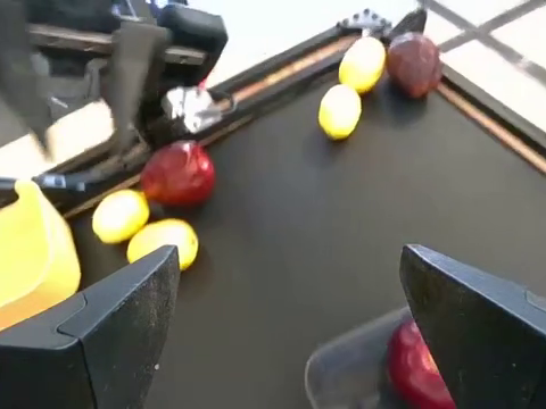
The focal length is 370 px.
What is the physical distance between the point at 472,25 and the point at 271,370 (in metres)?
2.087

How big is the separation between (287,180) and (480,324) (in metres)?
0.397

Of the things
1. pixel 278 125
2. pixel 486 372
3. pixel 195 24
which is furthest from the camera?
pixel 278 125

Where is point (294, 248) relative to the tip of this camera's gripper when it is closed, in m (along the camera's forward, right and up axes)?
(0.309, 0.015, -0.031)

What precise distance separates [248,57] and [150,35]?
40.5 cm

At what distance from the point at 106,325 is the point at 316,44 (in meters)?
0.585

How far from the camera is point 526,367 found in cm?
6.5

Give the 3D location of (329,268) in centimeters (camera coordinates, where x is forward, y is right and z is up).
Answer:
(40.0, 6.0, -6.9)

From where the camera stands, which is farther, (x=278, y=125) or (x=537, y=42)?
(x=537, y=42)

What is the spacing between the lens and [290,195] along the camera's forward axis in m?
0.455

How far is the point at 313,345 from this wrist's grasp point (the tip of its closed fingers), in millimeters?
281

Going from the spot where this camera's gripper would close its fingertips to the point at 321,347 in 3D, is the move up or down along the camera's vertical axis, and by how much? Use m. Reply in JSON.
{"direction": "down", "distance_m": 0.120}

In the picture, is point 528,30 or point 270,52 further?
point 528,30

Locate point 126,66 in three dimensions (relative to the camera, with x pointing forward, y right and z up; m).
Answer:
(0.209, -0.084, 0.079)

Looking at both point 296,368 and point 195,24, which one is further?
point 296,368

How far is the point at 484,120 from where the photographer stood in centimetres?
47.3

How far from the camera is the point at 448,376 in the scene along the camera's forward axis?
0.286 feet

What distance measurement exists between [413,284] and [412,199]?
13.85 inches

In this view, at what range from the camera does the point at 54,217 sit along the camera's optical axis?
0.410m

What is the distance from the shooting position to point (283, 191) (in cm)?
46.0

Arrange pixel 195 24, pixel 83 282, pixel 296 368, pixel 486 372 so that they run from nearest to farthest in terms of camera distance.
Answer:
pixel 486 372, pixel 195 24, pixel 296 368, pixel 83 282

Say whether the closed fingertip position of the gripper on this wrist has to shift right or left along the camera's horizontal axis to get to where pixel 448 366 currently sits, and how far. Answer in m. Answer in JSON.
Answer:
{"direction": "right", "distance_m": 0.033}

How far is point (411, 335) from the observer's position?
28.4cm

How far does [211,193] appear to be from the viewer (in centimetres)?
47.4

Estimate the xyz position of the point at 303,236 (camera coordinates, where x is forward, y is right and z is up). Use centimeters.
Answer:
(42.4, 3.4, -3.7)

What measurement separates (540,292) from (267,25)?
544 mm

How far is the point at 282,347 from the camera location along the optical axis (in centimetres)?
36.5
